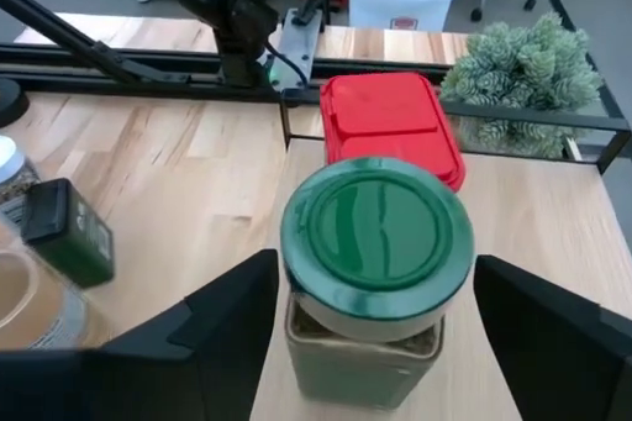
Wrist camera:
the white label at [61, 336] ahead of fingertips along the tool axis: 0.114 metres
EE vertical move in image to aim at the green-lidded jar at [379, 237]: up
end effector aim correction toward the white label at [61, 336]: 0.192 metres left / 0.117 metres down
the green-lidded jar at [379, 237] depth estimate: 0.091 metres
